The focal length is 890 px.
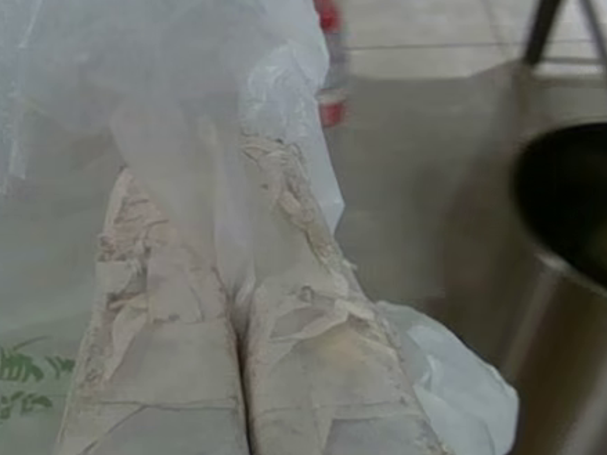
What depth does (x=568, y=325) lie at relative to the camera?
68.1cm

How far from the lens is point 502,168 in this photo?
1166 millimetres

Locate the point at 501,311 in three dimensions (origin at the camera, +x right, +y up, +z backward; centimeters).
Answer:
(15.1, -6.6, -74.5)

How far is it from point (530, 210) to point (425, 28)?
64.5 cm

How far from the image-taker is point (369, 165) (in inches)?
45.46

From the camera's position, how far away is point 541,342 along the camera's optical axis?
0.714 m

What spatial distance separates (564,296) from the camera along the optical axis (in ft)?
2.182

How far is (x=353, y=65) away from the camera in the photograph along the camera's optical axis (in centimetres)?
129.7

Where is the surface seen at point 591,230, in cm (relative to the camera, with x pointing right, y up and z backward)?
(24.3, -0.2, -83.2)

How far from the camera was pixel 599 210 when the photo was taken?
82.0 centimetres

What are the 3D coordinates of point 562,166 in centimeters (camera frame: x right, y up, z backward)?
(20.5, 5.0, -77.8)

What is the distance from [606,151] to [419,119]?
1.515 feet

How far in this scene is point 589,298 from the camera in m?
0.650

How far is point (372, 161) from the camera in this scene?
1.163 m
